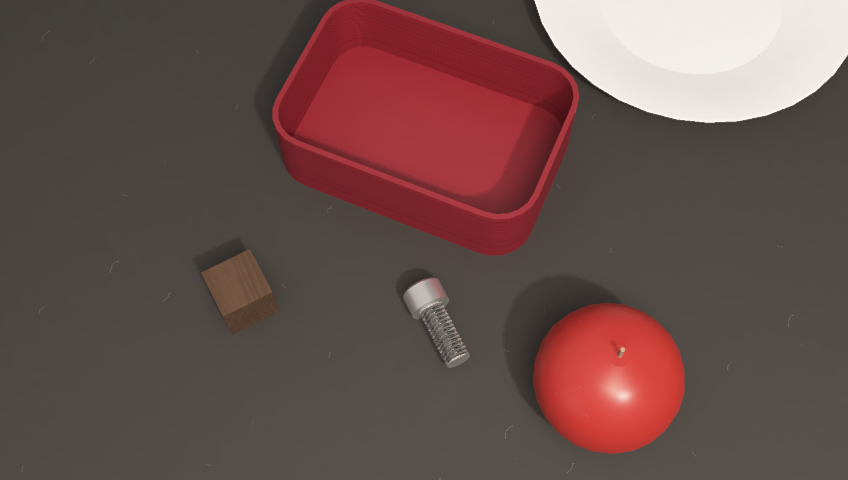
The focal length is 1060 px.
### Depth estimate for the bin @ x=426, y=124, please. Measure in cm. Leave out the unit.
70.9

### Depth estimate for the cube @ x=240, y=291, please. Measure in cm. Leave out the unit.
62.8

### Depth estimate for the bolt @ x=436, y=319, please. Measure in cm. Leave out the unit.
63.5

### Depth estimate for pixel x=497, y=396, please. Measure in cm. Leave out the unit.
63.4

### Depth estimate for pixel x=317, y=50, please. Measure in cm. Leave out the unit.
68.9

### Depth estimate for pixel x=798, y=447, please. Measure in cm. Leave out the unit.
62.0

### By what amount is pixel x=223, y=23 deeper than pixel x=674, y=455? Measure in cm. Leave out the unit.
12.9

